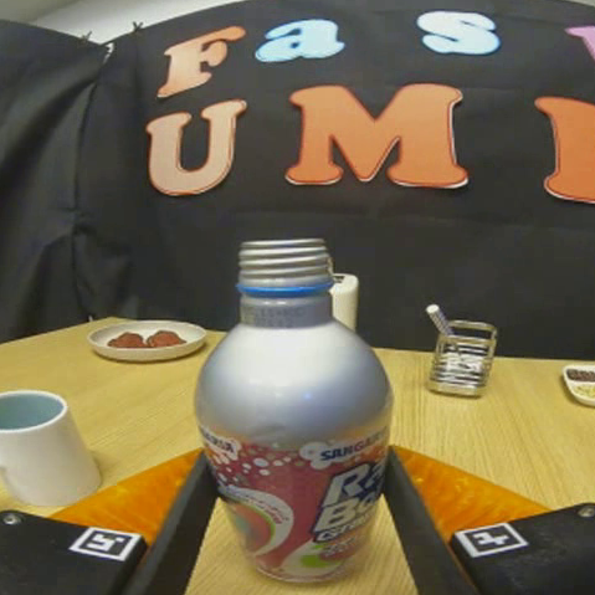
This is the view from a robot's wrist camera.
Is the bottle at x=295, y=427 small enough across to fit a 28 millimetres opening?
No
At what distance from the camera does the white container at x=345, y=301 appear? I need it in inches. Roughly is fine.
21 inches
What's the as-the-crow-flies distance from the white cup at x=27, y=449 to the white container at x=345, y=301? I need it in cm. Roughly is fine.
41 centimetres
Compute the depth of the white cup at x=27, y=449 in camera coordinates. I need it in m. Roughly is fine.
0.23 metres
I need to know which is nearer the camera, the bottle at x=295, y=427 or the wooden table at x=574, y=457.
The bottle
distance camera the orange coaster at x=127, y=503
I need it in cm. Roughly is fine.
10 centimetres
